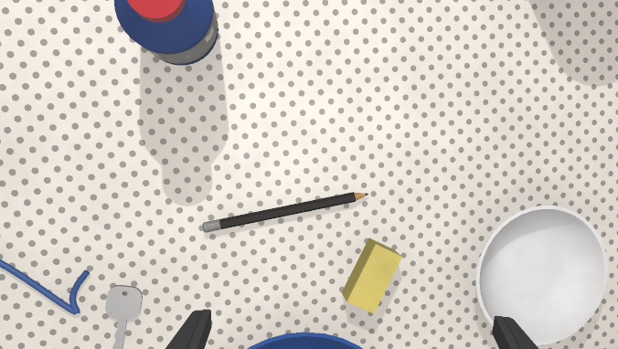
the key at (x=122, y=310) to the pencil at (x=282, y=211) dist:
5.6 in.
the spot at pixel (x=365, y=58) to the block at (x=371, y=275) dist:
6.8 in.
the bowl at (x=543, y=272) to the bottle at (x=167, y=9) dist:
14.6 in.
